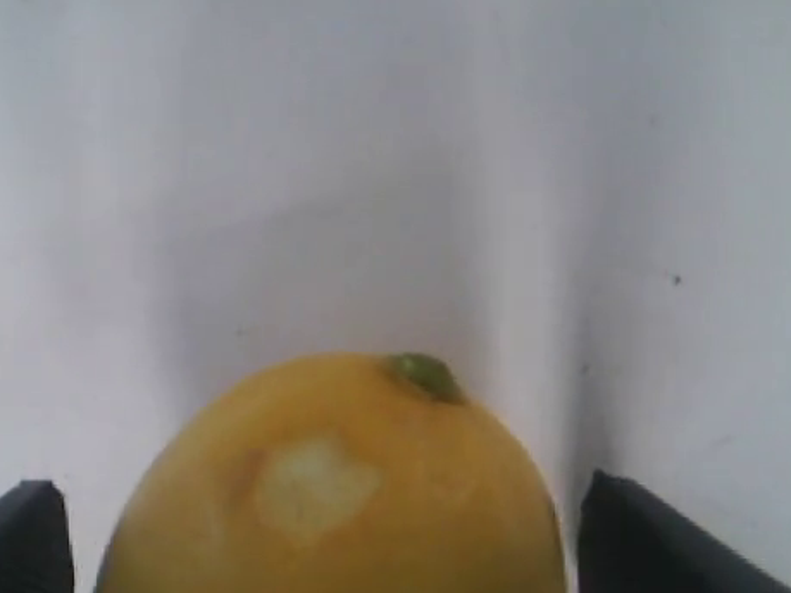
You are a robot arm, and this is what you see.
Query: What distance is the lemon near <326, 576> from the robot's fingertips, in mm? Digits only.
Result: 36
